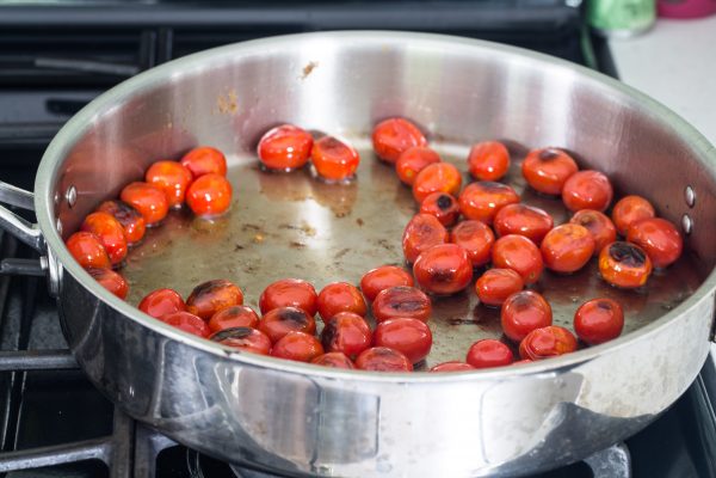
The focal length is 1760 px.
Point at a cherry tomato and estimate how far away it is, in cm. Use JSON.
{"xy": [486, 200], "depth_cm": 85.0}
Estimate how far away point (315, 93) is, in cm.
90.8
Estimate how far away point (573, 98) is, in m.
0.882
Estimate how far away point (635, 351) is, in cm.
66.8
